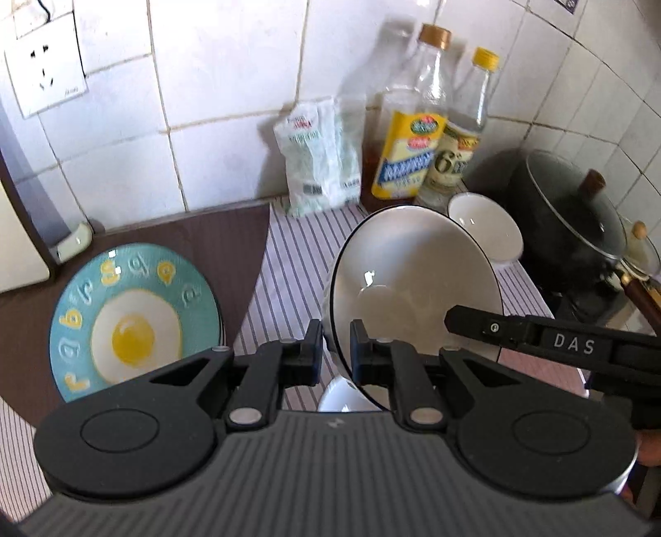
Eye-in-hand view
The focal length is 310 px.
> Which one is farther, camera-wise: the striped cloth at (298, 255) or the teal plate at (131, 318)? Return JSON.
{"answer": "striped cloth"}
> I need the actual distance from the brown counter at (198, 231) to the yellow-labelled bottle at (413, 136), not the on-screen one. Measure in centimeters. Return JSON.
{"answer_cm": 27.7}
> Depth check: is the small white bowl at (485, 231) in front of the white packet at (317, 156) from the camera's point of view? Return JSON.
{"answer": false}
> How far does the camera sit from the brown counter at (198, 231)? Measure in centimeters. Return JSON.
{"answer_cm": 36.1}
